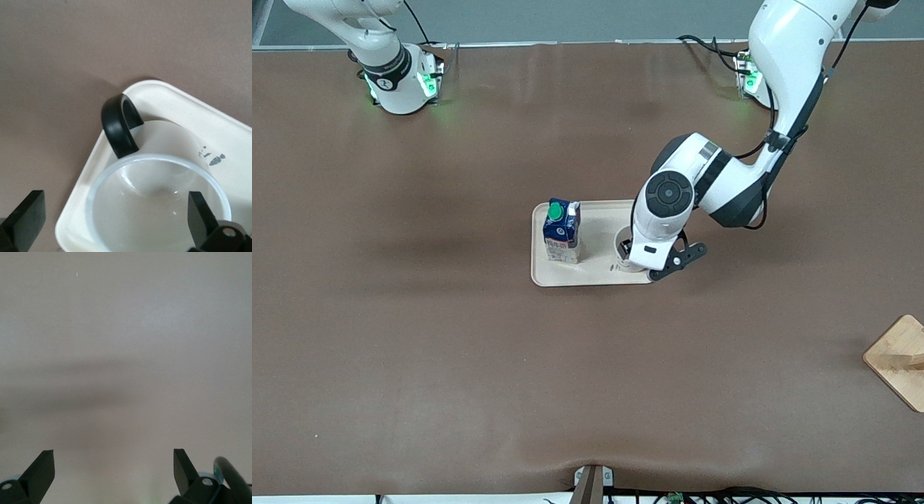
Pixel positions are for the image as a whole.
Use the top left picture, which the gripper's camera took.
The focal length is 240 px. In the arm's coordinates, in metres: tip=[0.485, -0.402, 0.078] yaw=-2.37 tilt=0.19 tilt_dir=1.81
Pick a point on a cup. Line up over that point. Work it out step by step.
Cup: at (155, 201)
Going straight down, the gripper lands at: (129, 155)
Offset right in the picture: about 0.026 m
Offset up in the picture: about -0.041 m
Picture right, in the arm's axes = (cos(yaw), sin(yaw)) = (cos(-2.37), sin(-2.37)) = (-0.717, -0.697)
Picture up, in the arm's axes = (-sin(yaw), cos(yaw)) = (0.697, -0.717)
Move = offset right * picture right + offset up * picture up = 0.026 * (-0.717, -0.697) + (-0.041) * (0.697, -0.717) = (-0.047, 0.011) m
Target = tip + move = (0.485, -0.402) + (-0.047, 0.011) = (0.438, -0.391) m
Length of the move = sqrt((-0.047)^2 + 0.011^2) = 0.048 m
Lined up already (within 0.02 m)? 0.048 >= 0.02, so no
